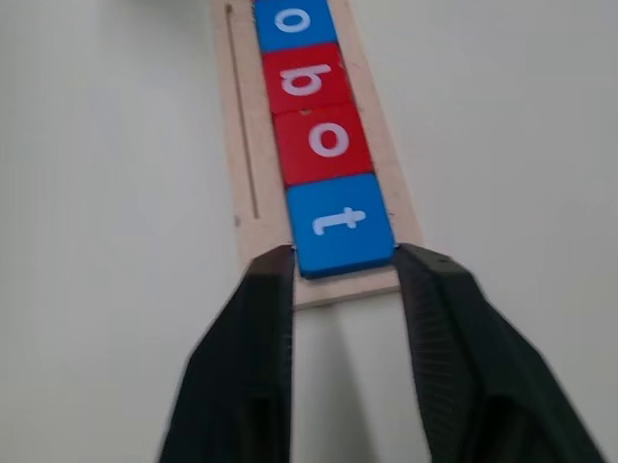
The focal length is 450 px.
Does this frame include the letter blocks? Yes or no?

yes

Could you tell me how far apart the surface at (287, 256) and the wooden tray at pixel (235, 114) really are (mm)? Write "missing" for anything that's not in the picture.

approx. 100 millimetres

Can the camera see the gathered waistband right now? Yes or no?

no

